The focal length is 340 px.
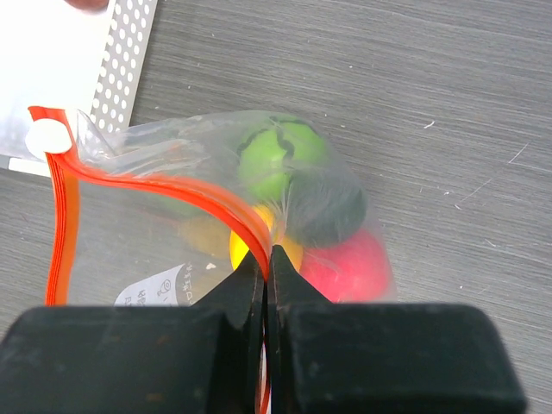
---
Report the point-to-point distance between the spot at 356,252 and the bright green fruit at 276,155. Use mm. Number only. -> 130
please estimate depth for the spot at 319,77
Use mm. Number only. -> 360
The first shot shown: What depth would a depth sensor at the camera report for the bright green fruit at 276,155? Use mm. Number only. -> 358
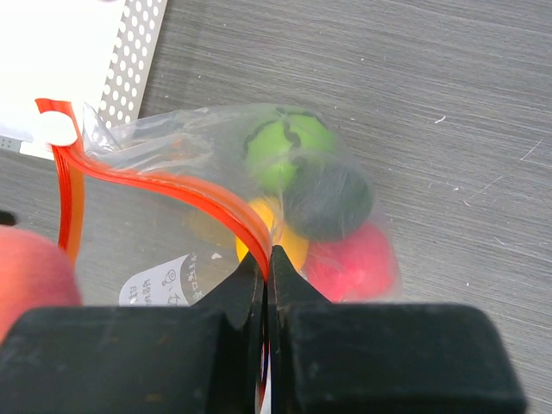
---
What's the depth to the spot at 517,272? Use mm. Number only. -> 333
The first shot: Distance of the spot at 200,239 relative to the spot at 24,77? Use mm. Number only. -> 278
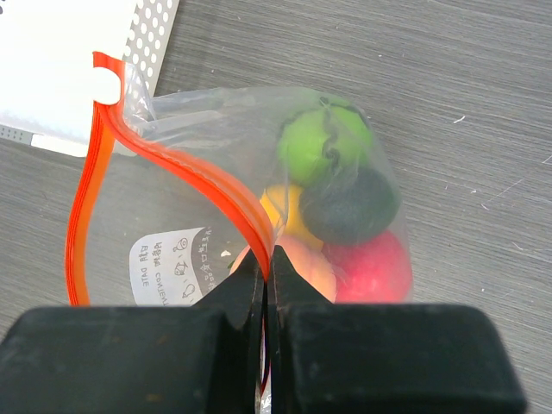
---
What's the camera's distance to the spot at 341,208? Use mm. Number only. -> 331
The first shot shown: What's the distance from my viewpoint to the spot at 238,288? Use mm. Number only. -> 93
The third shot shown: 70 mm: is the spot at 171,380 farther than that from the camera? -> No.
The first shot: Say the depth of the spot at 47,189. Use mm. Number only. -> 382
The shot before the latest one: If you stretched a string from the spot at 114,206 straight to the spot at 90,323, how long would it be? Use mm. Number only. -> 378
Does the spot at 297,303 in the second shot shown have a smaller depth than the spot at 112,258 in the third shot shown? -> Yes.
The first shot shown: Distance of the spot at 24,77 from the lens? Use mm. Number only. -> 384
